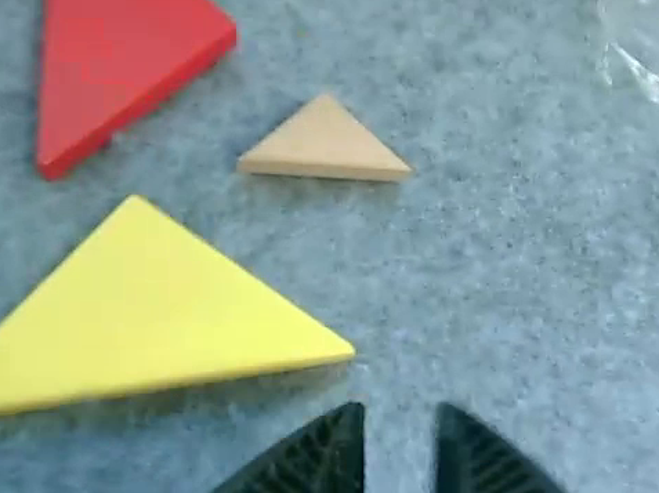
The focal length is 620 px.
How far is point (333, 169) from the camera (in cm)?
17.9
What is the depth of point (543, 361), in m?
0.188
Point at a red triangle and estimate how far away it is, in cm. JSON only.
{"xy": [129, 36], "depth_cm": 17.2}
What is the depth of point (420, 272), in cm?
18.5
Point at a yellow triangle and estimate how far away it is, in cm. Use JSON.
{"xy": [147, 311], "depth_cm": 15.1}
